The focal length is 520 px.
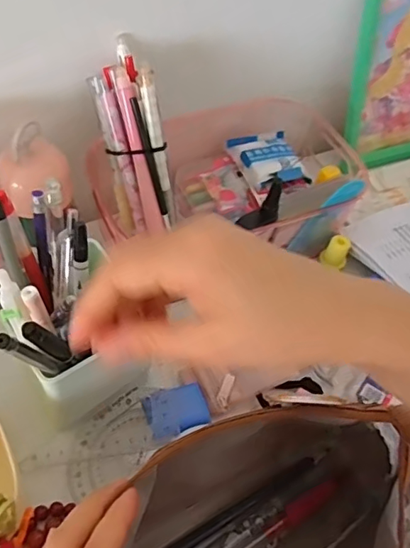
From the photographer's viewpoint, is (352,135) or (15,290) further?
(352,135)

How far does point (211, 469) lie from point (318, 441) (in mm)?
85

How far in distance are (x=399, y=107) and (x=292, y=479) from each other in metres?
0.401

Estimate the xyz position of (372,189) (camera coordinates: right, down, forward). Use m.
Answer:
(0.163, -0.081, 0.550)

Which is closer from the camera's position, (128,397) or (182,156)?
(128,397)

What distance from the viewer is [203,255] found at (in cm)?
20.4

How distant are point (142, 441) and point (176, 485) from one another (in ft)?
0.164

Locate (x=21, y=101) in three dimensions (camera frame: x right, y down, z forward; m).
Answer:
(-0.146, -0.135, 0.417)

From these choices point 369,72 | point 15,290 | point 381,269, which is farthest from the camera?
point 369,72

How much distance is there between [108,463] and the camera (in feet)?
1.117

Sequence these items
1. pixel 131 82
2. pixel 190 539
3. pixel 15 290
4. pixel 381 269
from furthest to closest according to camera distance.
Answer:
pixel 381 269 > pixel 131 82 > pixel 190 539 > pixel 15 290

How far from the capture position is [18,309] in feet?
0.909

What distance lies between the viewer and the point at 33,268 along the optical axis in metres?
0.337

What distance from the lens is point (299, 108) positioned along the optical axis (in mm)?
519

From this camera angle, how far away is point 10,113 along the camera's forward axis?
0.409m

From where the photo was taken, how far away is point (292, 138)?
535 millimetres

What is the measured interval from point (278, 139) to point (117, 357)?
14.13 inches

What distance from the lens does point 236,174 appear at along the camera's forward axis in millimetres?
507

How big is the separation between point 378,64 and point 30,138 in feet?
1.104

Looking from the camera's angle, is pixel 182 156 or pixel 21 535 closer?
pixel 21 535

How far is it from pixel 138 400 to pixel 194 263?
0.193m

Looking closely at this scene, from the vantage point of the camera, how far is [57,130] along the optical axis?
428 mm

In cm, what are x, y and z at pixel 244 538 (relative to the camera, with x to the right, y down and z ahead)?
(2.3, 16.1, 31.0)
